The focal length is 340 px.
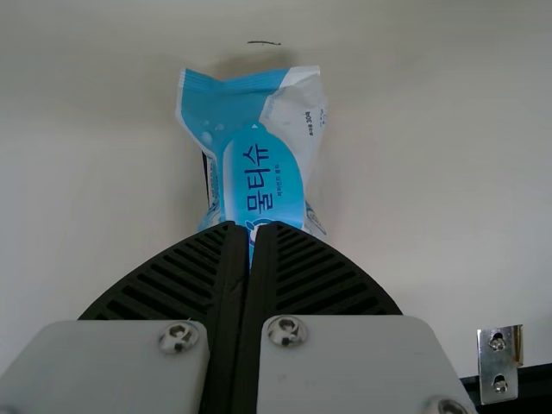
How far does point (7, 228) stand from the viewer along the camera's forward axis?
229 millimetres

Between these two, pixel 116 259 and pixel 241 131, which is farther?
pixel 116 259

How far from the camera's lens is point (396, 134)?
0.240 metres

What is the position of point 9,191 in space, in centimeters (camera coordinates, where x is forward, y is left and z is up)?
(22.5, 18.1, 0.7)

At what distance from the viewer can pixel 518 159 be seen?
24.9 centimetres

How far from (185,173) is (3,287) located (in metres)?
0.152

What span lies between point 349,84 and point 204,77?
10.0 centimetres

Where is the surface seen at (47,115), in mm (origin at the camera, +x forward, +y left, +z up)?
(220, 151, 57)

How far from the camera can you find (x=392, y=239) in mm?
251

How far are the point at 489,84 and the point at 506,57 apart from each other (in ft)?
0.071

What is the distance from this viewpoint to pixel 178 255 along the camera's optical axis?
0.331 feet

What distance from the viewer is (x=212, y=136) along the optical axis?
182 mm

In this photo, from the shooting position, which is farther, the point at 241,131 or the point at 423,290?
the point at 423,290

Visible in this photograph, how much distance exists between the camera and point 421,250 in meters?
0.254

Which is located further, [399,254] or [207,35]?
[399,254]

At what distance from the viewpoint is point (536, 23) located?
235mm

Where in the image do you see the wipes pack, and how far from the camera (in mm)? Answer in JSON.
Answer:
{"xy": [263, 176], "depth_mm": 170}

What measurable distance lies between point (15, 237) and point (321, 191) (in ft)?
0.707
